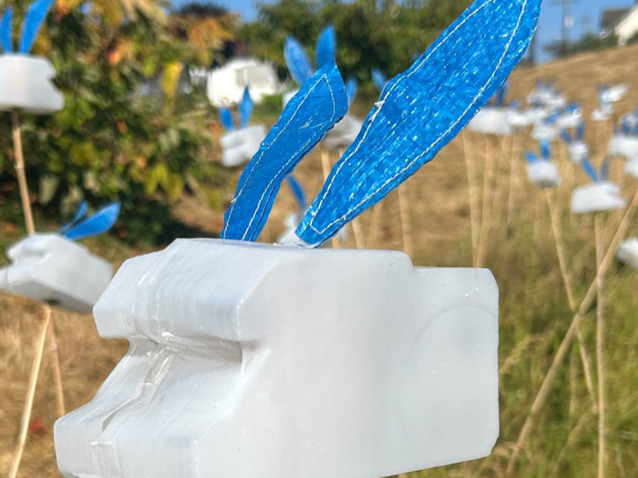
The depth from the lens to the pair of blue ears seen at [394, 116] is 73.4 centimeters.
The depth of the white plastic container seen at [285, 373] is 69.1 centimeters.
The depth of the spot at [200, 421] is 68.2 centimeters.
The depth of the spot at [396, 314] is 71.6 centimeters.
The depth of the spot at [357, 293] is 70.4 centimeters.
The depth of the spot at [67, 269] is 104.6 centimeters.
